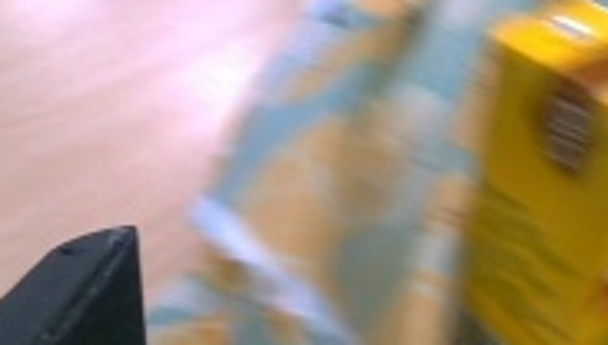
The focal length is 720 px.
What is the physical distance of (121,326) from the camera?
0.298 feet

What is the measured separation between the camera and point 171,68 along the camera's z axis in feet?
1.106

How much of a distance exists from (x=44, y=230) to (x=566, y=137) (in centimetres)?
18.8

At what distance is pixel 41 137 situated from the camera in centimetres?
30.6

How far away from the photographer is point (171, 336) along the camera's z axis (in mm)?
220

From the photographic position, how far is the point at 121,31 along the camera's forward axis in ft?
1.191

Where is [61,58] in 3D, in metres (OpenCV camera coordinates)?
(-0.115, -0.054, 0.350)

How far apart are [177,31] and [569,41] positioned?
0.235 m

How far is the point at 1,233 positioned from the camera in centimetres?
26.6

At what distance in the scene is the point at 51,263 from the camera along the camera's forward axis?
88 millimetres

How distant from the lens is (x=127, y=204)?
272 mm

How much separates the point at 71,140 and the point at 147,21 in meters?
0.092

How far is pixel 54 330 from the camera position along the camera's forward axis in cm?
7.5

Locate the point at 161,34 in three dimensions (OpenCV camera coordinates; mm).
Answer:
(-69, -66, 359)

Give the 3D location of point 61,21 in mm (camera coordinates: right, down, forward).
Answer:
(-122, -76, 374)
